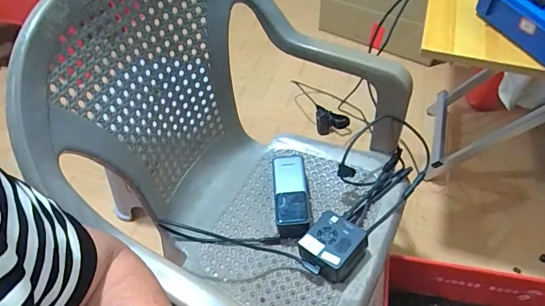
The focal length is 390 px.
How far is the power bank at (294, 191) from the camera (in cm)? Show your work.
Endpoints: (288, 155), (295, 238)
True size ≈ 13.3 cm
Size in the image = √((295 - 288)² + (238 - 155)²) = 83 px
Depth = focal length × true size / size in the image = 390 × 13.3 / 83 = 62.5 cm
